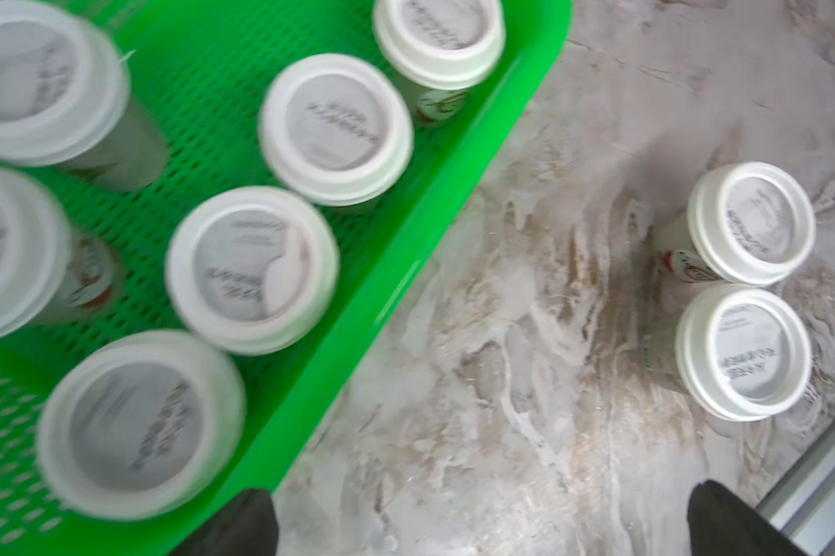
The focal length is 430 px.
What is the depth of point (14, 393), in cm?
21.6
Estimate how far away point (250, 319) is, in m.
0.191
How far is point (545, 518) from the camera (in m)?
0.272
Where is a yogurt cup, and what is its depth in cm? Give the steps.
Position in the image: (26, 83)
Edges: (30, 166), (70, 14)
Apparent size = sqrt((70 - 30)^2 + (166 - 14)^2) = 157 px
Actual size ≈ 6.8 cm
Distance from the camera = focal length * actual size / apparent size = 430 * 6.8 / 157 = 18.6 cm
